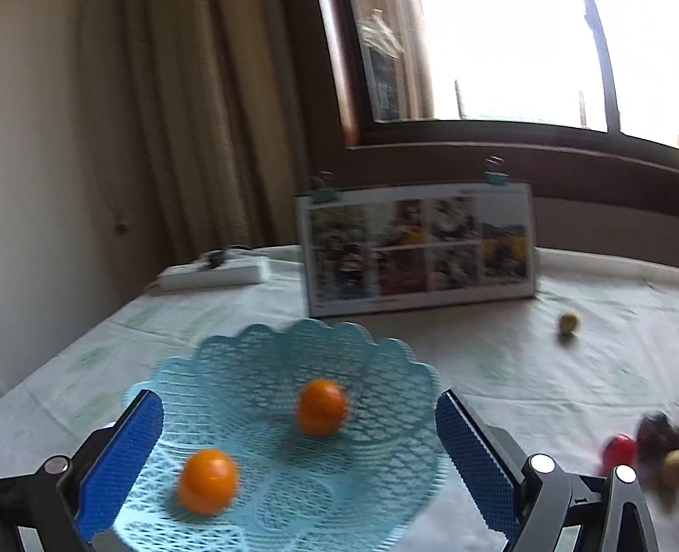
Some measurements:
A string stretched from the spot at pixel (312, 143) to the spot at pixel (112, 398) would measure 74.1cm.
The scene depth at the spot at pixel (112, 398) is 27.1cm.
The distance from the spot at pixel (478, 473) to the spot at pixel (549, 364) is 25.3cm.
The z-distance from the camera to the spot at pixel (478, 473) is 7.5cm.
The spot at pixel (312, 143) has a depth from the camera of 82.5cm.
The camera sees the spot at pixel (83, 434) at a depth of 22.2cm.
